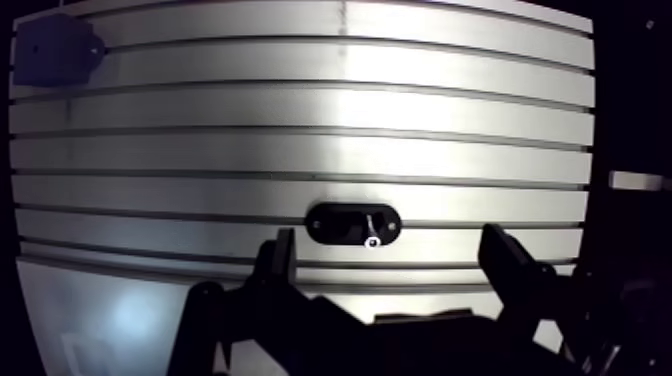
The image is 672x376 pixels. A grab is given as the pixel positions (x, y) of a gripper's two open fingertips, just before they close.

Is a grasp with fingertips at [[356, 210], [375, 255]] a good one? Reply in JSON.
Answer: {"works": true}

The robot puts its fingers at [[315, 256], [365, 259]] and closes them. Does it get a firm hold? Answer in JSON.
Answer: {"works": false, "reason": "misses"}

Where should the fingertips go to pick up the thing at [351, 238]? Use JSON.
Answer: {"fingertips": [[368, 258], [372, 202]]}

